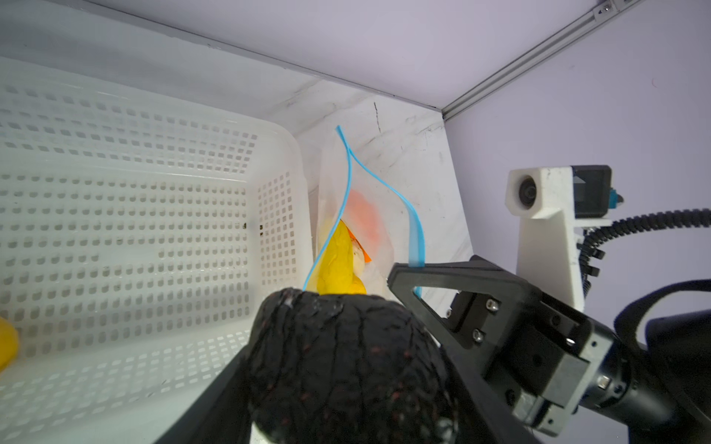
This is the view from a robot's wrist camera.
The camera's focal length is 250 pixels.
Q1. So is pixel 210,265 further from the camera than 20 cm, would you say? Reply YES or NO.
A1. YES

Q2. So is pixel 377,121 further from the camera than 34 cm, would you say? Reply YES or NO.
A2. YES

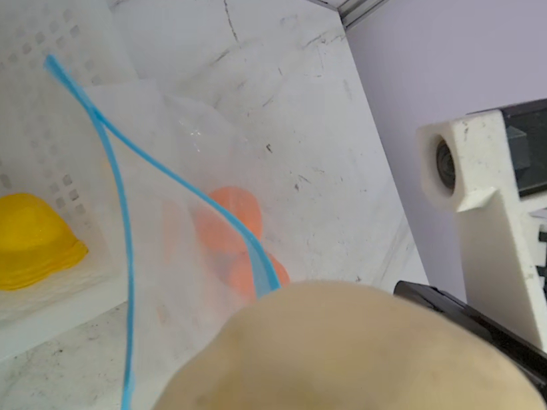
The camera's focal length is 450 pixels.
Q3. So is pixel 347,57 further from the camera than 100 cm, would you say? Reply YES or NO.
A3. NO

Q4. So is pixel 4,121 further from the camera than 15 cm, would you say? Reply YES or NO.
A4. YES

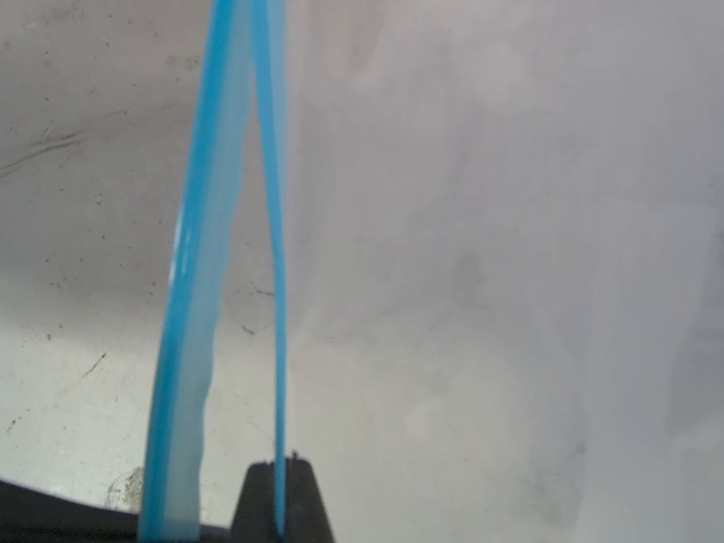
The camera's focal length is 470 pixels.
Q5. So is pixel 29,284 further from the camera than 8.6 cm, would you say? Reply YES or NO.
A5. YES

Q6. So is pixel 94,140 further from the camera than 10 cm, would you say? Reply YES or NO.
A6. YES

